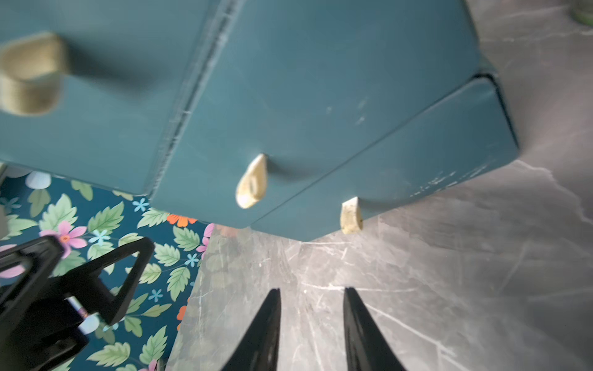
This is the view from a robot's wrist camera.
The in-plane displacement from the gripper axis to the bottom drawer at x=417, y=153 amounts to 5.9 centimetres to the right and 5.3 centimetres up.
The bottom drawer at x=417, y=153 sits 8.8 centimetres from the gripper's fingertips.
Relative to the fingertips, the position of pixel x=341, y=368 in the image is lower.
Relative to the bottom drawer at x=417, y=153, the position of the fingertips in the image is lower.
